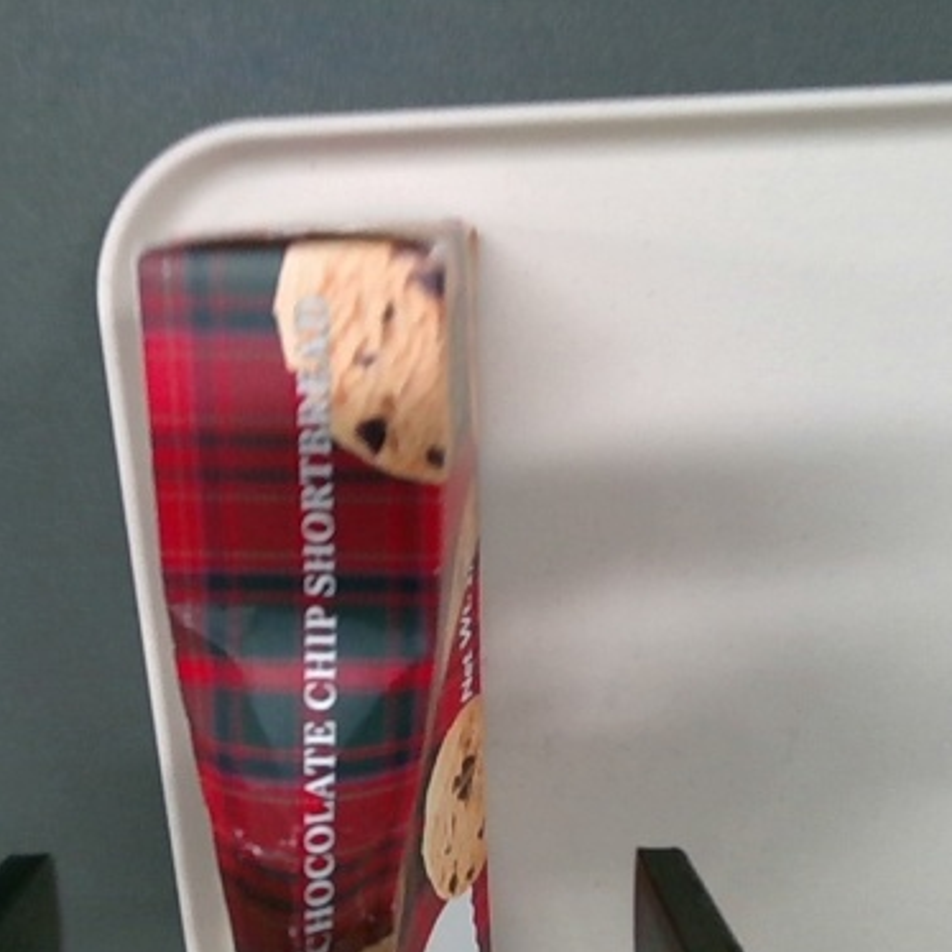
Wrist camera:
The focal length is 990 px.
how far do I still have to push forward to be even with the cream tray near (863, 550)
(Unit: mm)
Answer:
About 58 mm.
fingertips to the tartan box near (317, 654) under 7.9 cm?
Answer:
Yes.
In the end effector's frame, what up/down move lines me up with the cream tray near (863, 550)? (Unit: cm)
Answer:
4.1 cm up.
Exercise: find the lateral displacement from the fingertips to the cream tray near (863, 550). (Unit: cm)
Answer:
11.0 cm to the right.
